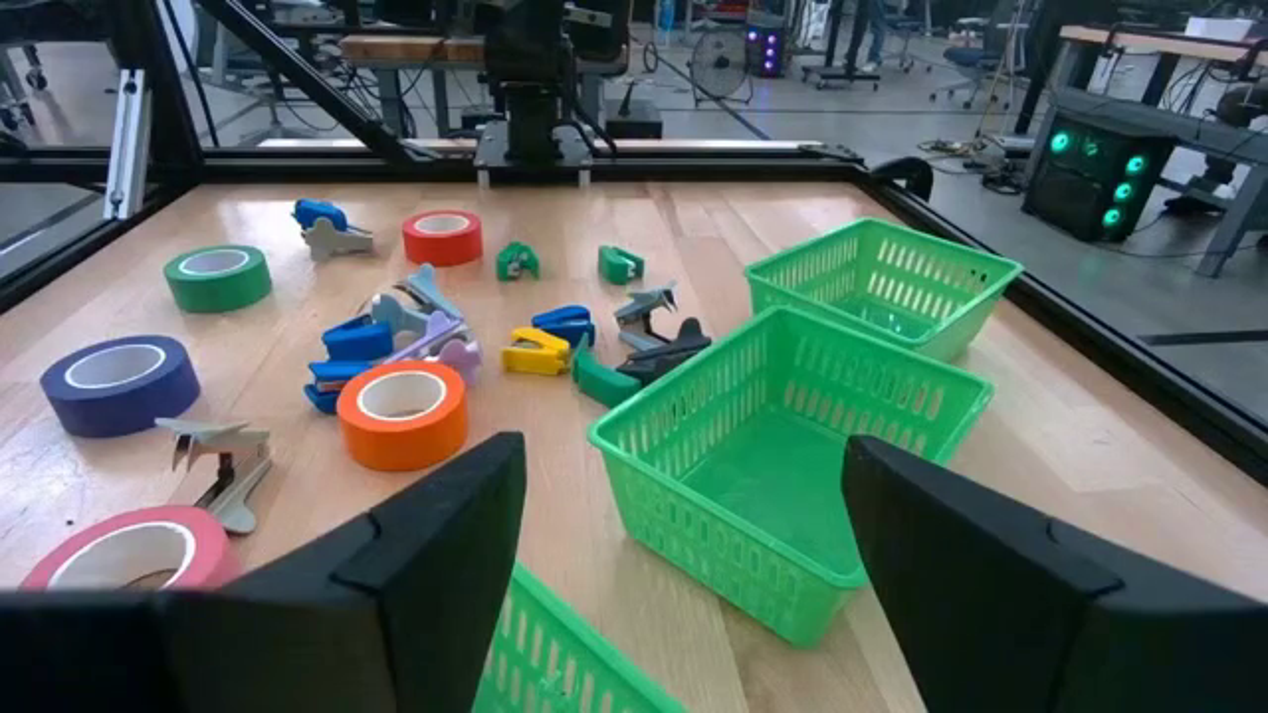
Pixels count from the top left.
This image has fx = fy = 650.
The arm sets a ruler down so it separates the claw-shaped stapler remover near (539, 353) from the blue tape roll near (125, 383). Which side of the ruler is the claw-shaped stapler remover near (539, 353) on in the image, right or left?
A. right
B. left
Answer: A.
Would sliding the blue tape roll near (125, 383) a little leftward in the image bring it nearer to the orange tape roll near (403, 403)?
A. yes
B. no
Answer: B.
